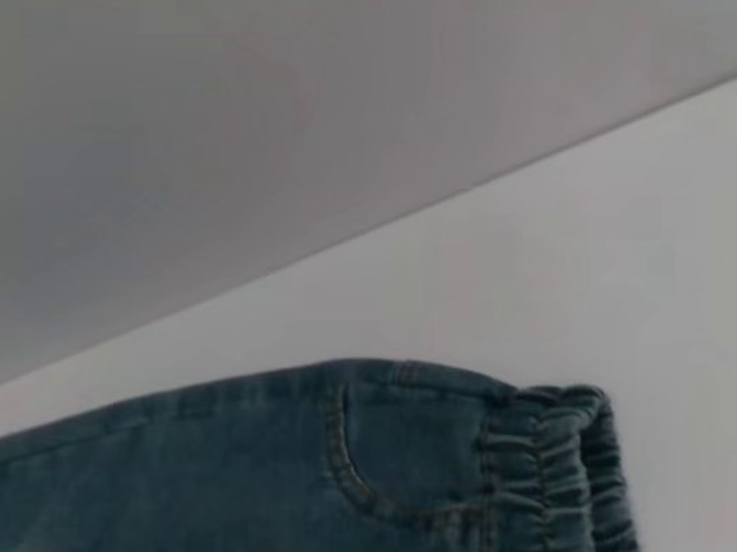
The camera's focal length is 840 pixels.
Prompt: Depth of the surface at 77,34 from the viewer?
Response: About 15 inches

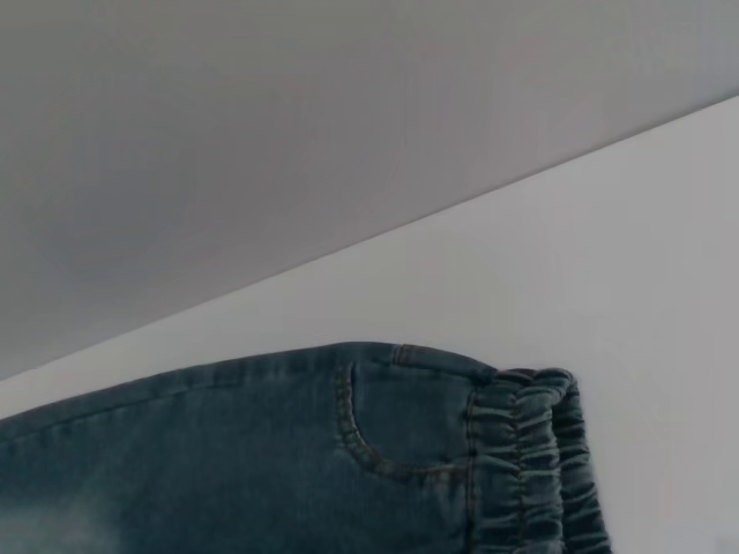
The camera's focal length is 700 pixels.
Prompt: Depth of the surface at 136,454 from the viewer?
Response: About 18 inches

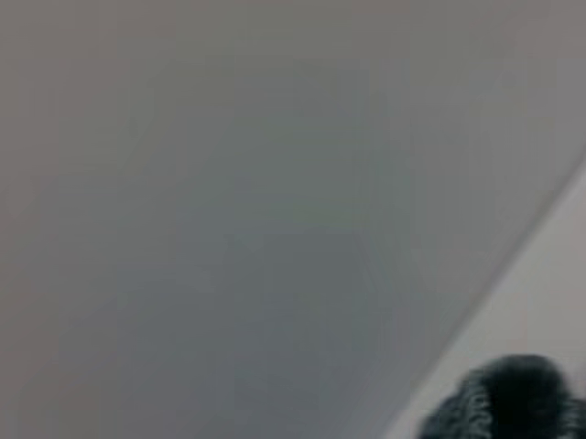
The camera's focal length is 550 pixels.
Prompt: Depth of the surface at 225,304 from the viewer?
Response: About 16 inches

